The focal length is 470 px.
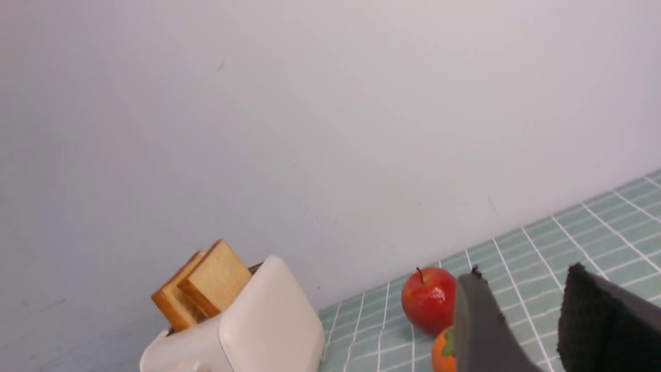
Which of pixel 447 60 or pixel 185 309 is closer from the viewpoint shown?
pixel 185 309

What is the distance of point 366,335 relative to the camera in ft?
2.117

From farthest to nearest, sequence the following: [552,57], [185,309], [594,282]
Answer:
[552,57]
[185,309]
[594,282]

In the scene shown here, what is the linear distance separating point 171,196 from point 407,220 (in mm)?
383

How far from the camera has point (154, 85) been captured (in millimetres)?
705

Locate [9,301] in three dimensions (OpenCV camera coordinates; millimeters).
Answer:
(-586, 200, 844)

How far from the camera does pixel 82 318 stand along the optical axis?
0.840m

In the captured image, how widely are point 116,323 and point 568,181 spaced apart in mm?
793

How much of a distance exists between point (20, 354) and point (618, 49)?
1123 mm

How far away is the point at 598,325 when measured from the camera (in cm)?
10.1

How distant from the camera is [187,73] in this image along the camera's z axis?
69.6 centimetres

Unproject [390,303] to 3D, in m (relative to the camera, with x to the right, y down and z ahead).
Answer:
(0.085, 0.169, 0.705)

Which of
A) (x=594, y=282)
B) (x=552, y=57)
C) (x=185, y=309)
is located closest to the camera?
(x=594, y=282)

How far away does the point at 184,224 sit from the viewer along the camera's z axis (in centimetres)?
77.3

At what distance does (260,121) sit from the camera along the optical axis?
711 millimetres

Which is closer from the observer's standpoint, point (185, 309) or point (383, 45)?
point (185, 309)

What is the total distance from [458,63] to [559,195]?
0.256 m

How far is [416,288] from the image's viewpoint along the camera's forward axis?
56.8 cm

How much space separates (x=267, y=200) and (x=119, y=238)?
26.6 centimetres

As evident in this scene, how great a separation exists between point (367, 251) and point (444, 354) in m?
0.317

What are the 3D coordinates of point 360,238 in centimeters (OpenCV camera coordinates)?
(4.2, 7.8, 76.0)

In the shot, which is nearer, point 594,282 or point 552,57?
point 594,282

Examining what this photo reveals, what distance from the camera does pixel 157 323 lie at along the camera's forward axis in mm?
832
